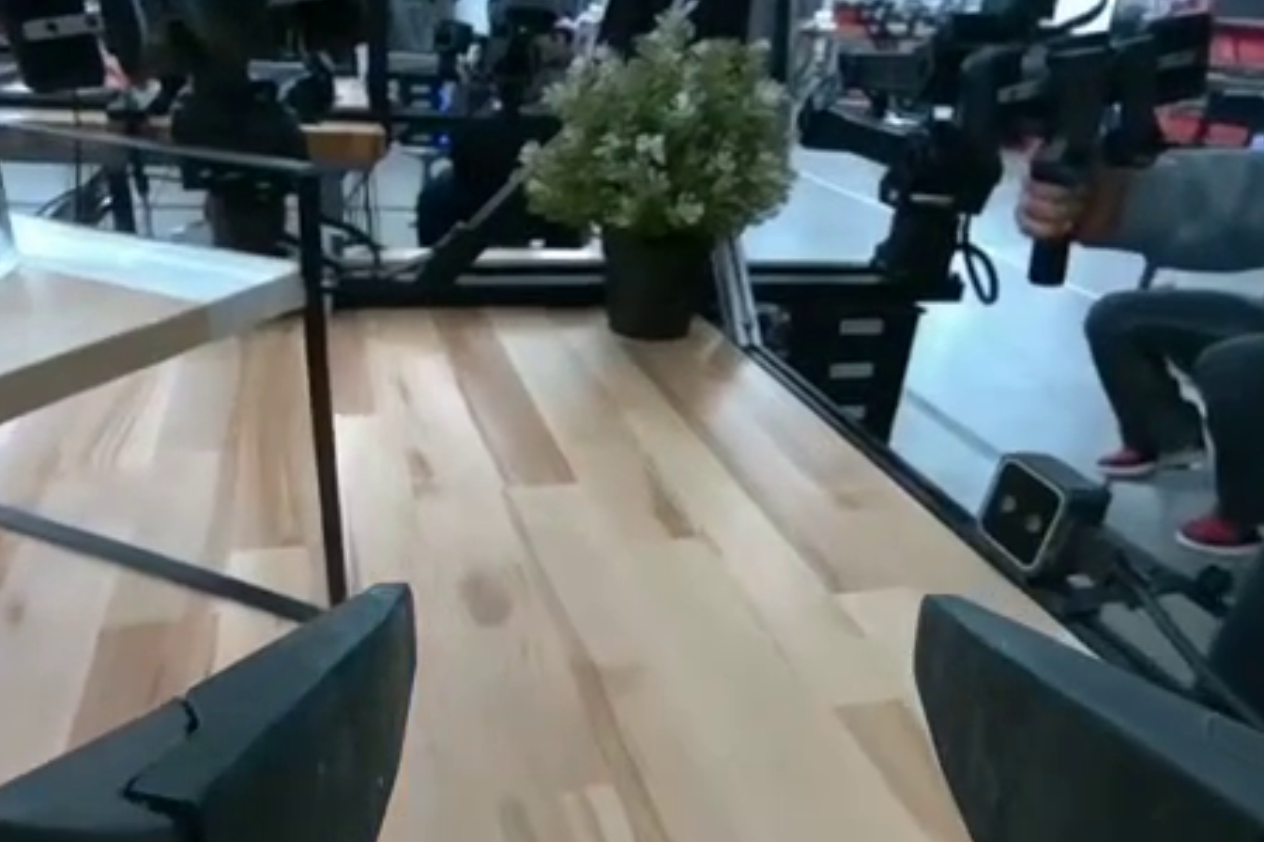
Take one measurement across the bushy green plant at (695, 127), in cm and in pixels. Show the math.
Actual span ≈ 15.7 cm
Opposite edges: (561, 118), (786, 134)
Span in pixels = √((786 − 561)² + (134 − 118)²) = 226 px
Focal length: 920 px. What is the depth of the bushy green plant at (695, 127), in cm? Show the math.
Depth = focal length × actual span ÷ span in pixels = 920 × 15.7 ÷ 226 = 63.9 cm
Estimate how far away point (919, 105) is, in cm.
82.0
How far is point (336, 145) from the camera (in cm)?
162.1
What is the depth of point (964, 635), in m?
0.095
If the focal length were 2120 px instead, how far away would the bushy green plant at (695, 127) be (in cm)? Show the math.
Depth = focal length × actual span ÷ span in pixels = 2120 × 15.7 ÷ 226 = 147.3 cm
